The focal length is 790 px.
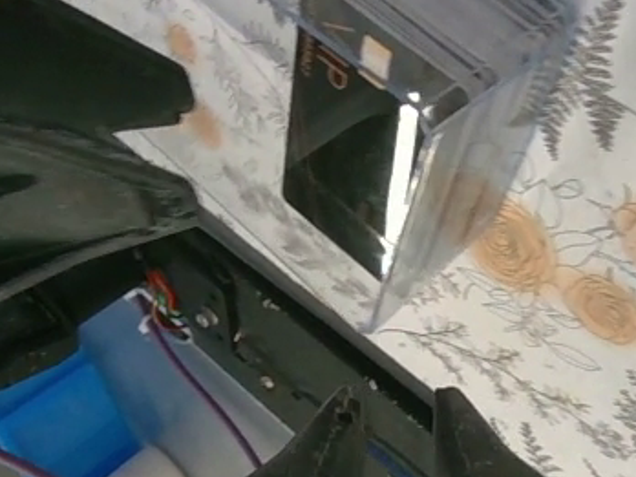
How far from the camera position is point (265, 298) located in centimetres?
43.7

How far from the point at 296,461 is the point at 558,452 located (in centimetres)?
23.9

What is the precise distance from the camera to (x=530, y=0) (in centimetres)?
20.1

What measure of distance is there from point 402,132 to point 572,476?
0.196 meters

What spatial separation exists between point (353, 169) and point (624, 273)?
0.298 feet

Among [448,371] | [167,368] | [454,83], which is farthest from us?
[167,368]

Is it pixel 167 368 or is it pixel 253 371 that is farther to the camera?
pixel 167 368

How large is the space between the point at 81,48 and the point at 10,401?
0.654 metres

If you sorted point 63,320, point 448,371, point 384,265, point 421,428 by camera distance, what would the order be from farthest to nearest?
point 63,320, point 421,428, point 448,371, point 384,265

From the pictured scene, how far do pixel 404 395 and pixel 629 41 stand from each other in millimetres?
236

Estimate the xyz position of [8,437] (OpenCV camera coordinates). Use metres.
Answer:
(-0.294, 0.192, 0.775)

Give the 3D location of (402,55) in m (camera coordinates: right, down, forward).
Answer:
(0.020, -0.042, 0.188)

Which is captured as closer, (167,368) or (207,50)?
(207,50)

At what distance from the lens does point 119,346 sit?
723 mm

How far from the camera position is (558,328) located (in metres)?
0.271

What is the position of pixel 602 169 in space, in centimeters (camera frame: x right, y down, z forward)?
(8.2, -2.0, 22.1)

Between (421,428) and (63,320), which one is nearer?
(421,428)

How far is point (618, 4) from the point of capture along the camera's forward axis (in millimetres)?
192

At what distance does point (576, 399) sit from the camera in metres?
0.285

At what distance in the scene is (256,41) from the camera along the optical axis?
0.314 meters

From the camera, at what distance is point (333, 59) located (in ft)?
0.650

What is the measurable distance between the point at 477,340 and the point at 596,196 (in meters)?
0.102

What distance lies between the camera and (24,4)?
18.5 centimetres
